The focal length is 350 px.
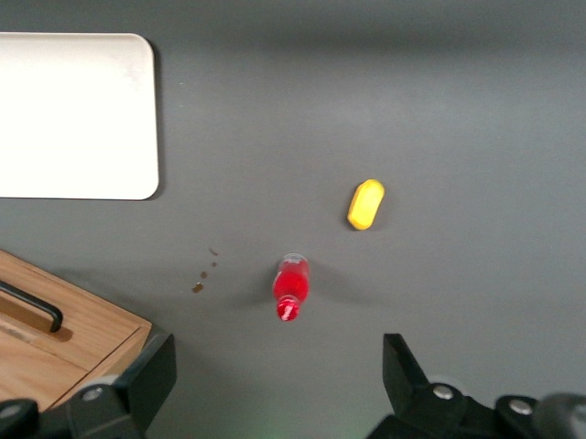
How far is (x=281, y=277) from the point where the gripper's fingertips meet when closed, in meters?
0.371

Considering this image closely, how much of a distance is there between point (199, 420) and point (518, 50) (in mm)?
868

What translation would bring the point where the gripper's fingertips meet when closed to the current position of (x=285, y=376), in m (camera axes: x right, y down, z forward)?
(-0.013, 0.242, 0.506)

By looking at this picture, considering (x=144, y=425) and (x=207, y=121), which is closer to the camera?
(x=144, y=425)

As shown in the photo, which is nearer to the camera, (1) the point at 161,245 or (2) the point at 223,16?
(2) the point at 223,16

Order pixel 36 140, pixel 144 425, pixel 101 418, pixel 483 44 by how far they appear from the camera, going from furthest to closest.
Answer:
1. pixel 36 140
2. pixel 483 44
3. pixel 144 425
4. pixel 101 418

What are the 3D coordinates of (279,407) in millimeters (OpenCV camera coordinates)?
(-34, 360, 671)

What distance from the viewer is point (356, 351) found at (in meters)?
0.649

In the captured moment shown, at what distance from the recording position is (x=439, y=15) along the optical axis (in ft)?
1.823

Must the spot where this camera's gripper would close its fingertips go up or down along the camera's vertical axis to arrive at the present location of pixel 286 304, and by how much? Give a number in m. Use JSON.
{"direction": "down", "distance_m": 0.055}

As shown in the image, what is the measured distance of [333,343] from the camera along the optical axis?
0.648 meters

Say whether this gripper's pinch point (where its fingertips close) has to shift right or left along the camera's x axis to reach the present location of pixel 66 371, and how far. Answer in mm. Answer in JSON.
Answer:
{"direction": "left", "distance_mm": 297}

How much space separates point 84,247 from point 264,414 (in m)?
0.458

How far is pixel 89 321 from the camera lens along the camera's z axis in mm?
567

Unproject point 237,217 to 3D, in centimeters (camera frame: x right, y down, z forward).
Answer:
(-10.4, -0.4, 61.4)

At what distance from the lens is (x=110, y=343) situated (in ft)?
1.786

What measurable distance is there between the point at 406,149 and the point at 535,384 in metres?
0.504

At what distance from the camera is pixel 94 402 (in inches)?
3.87

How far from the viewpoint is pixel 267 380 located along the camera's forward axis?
0.663m

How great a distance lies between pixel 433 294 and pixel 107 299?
0.593 metres

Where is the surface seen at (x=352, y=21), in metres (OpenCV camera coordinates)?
(0.087, -0.317, 0.560)

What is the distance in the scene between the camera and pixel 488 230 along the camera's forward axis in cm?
60.8

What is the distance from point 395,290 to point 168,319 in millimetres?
415

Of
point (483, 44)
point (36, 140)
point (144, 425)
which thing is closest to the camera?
point (144, 425)

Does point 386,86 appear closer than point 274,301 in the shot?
Yes

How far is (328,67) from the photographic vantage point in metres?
0.572

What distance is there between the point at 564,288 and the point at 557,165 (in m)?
0.221
